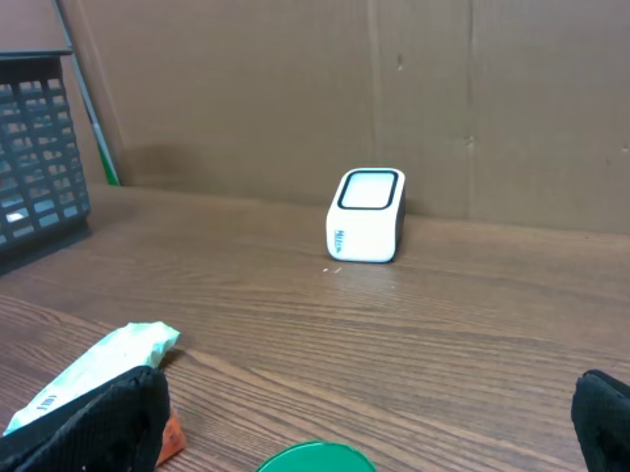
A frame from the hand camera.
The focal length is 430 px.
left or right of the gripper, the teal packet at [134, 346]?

left

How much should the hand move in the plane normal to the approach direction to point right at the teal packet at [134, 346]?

left: 21.0 cm / down: 17.3 cm

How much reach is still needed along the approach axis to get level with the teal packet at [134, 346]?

22.4 cm

